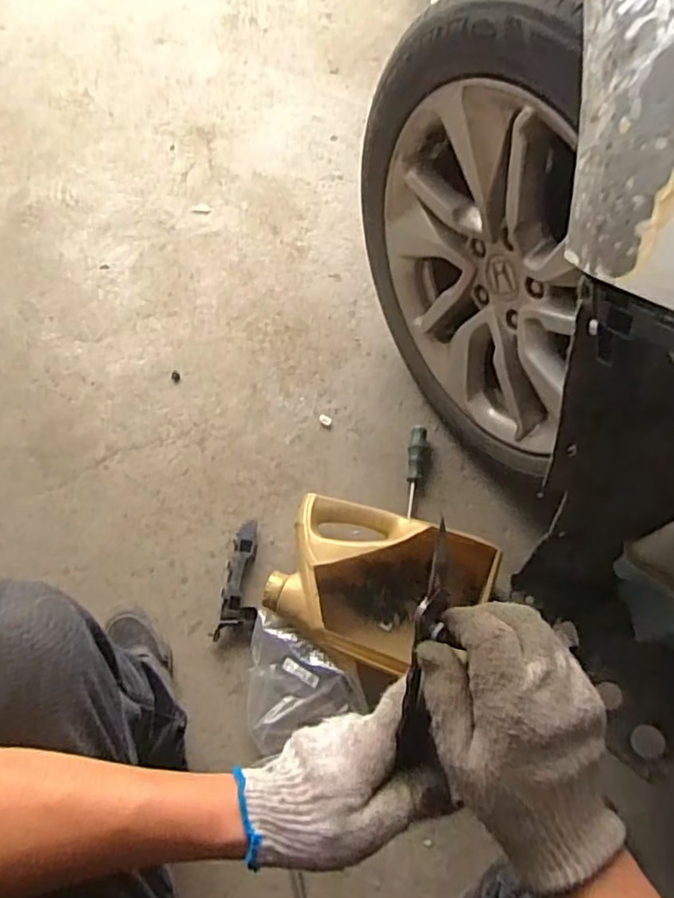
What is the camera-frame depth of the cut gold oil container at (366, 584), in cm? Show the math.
Edge pixels: (296, 522), (491, 598)
Physical span parallel to the image plane ≈ 29.9 cm
Span in the image = √((491 - 296)² + (598 - 522)²) = 209 px
Focal length ≈ 620 px
Depth = focal length × physical span / span in the image = 620 × 29.9 / 209 = 88.7 cm
